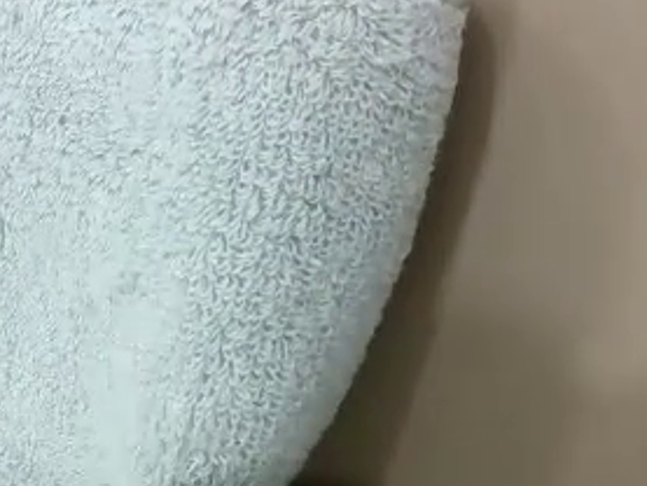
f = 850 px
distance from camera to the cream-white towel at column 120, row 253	13.3 cm
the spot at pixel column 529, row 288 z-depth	12.6 cm
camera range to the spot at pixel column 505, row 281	12.8 cm
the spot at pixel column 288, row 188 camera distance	11.9 cm
